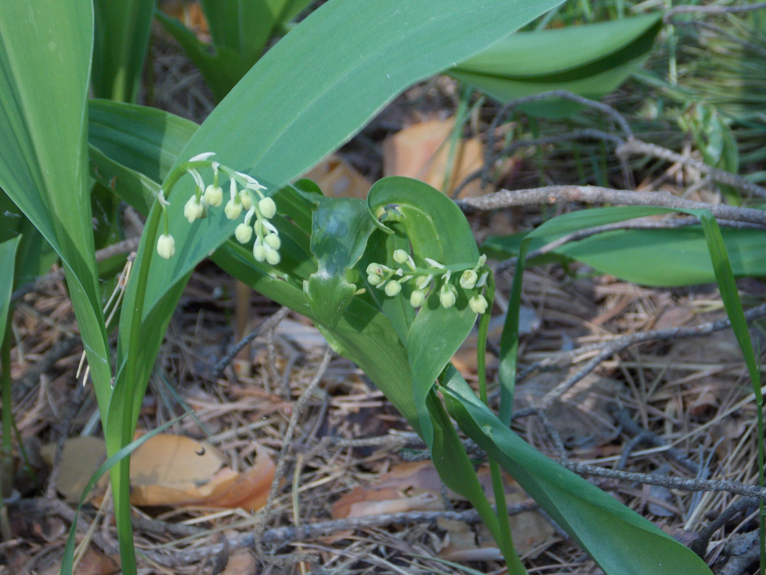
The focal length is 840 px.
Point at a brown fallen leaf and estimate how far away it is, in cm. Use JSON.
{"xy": [176, 473], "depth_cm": 44.9}
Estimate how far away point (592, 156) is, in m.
0.660
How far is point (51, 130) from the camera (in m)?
0.328
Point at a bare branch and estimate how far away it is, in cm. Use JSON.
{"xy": [325, 530], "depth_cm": 41.1}
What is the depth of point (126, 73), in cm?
44.3
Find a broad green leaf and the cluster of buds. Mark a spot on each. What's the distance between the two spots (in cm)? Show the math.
Broad green leaf: pixel (443, 247), depth ≈ 32.7 cm
Cluster of buds: pixel (230, 210), depth ≈ 27.8 cm
Offset across the image ≈ 7.4 cm
Depth offset = 32.7 − 27.8 = 4.9 cm
Total distance = √(offset across the image² + depth offset²) = √(7.4² + 4.9²) = 8.9 cm
